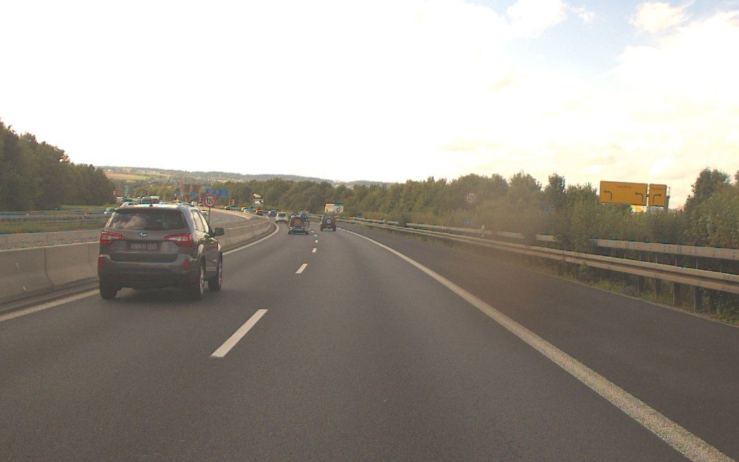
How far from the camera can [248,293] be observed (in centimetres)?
2128

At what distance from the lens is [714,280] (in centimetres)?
1879

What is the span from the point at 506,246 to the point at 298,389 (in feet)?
112

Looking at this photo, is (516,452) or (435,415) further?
(435,415)

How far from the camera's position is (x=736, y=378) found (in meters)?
10.4

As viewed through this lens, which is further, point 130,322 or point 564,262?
point 564,262

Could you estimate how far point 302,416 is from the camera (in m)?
8.02

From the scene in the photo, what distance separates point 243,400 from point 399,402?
4.35 ft

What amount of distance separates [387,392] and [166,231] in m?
8.47

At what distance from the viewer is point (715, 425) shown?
25.4 feet

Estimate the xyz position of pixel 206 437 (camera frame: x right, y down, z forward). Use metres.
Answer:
(-1.17, 1.40, 7.31)

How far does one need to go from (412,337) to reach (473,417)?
5623 millimetres

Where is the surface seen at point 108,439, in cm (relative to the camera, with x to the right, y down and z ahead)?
(-181, 138, 712)

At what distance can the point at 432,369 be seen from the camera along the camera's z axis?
10769 millimetres

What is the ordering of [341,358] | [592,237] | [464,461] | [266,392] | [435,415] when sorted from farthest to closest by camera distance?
1. [592,237]
2. [341,358]
3. [266,392]
4. [435,415]
5. [464,461]

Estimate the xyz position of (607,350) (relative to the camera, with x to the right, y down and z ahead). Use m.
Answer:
(2.90, 1.39, 12.39)

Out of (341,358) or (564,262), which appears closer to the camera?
(341,358)

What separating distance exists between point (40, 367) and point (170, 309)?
677 cm

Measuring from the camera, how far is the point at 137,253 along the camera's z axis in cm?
1659

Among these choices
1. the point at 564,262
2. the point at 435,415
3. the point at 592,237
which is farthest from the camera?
the point at 564,262

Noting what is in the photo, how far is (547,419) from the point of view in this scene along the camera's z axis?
7.99m

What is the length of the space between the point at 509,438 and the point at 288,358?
4615 mm

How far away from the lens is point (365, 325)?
49.3ft
